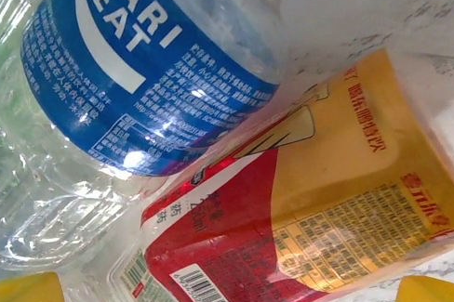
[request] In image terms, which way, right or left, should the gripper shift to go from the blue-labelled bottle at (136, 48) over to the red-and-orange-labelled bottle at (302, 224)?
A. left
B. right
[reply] B. right
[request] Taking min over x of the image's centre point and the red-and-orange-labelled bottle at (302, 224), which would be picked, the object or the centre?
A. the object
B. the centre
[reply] B. the centre
